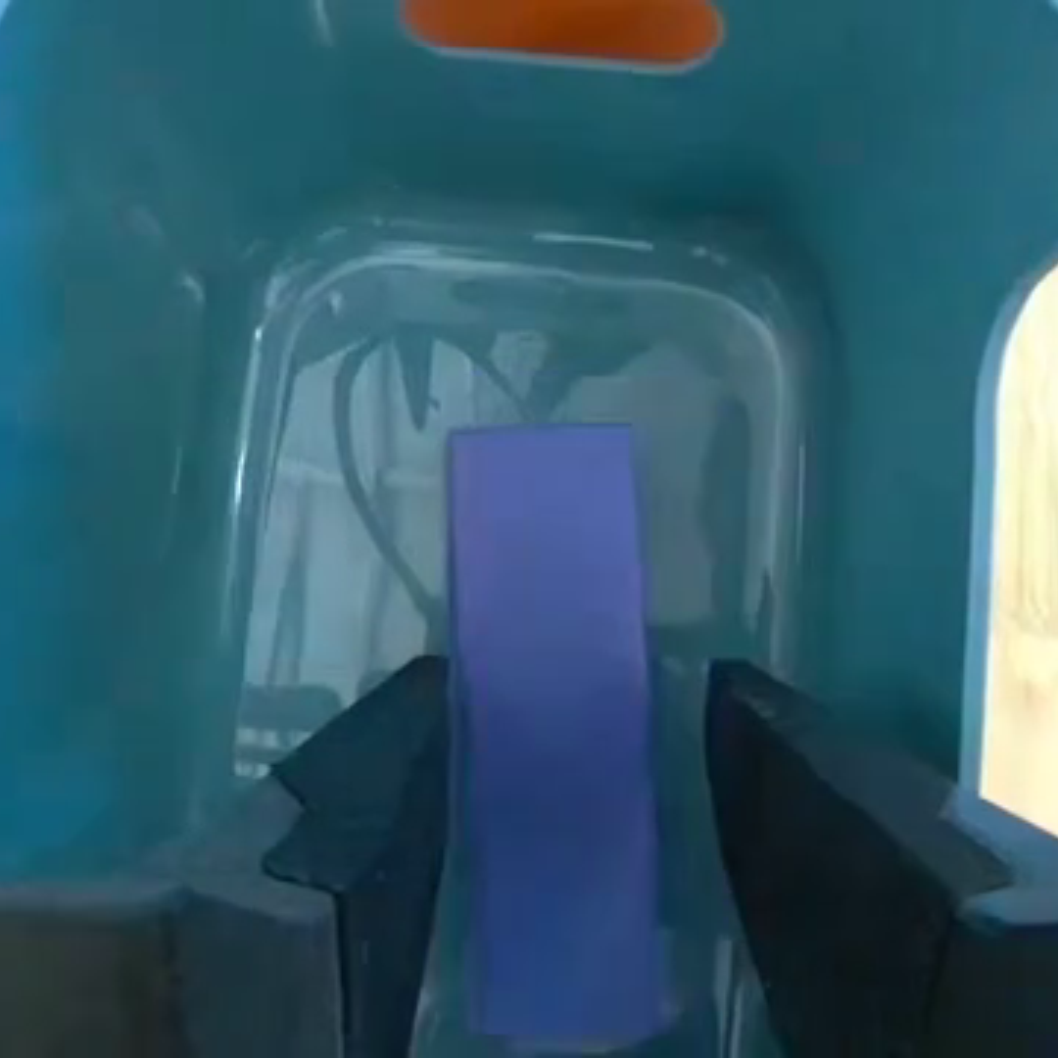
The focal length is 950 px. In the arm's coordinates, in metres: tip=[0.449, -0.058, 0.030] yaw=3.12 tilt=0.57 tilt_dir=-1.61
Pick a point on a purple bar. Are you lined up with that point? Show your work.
Purple bar: pixel (551, 900)
Spot straight below the gripper: (582, 704)
Error right in the image: about -0.004 m
Error up in the image: about -0.022 m
Image right, in the arm's axes = (cos(yaw), sin(yaw)) = (cos(3.12), sin(3.12)) = (-1.000, 0.022)
Image up, in the arm's axes = (-sin(yaw), cos(yaw)) = (-0.022, -1.000)
Move = error right * image right + error up * image up = -0.004 * (-1.000, 0.022) + (-0.022) * (-0.022, -1.000) = (0.004, 0.022) m
Goal = tip + move = (0.449, -0.058) + (0.004, 0.022) = (0.453, -0.036) m
Length of the move = sqrt(0.004^2 + 0.022^2) = 0.022 m
Lined up (within 0.02 m)? 0.022 >= 0.02, so no
